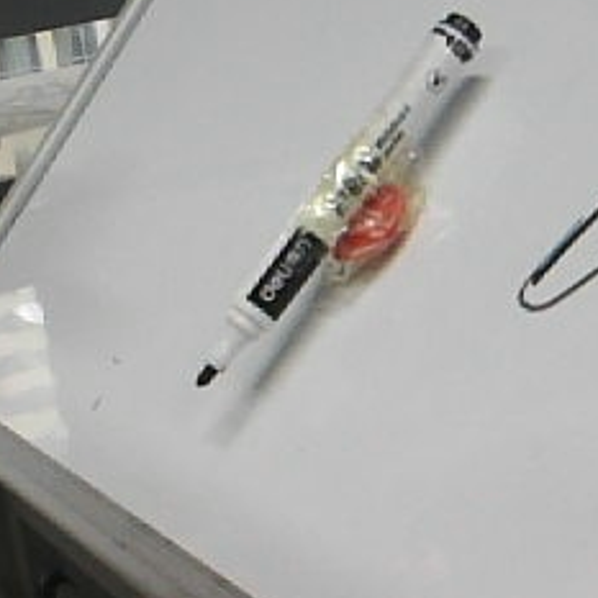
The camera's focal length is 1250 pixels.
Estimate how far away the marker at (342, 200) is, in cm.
38.1
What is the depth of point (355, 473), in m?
0.36
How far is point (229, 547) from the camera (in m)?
0.39
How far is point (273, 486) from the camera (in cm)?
38.4
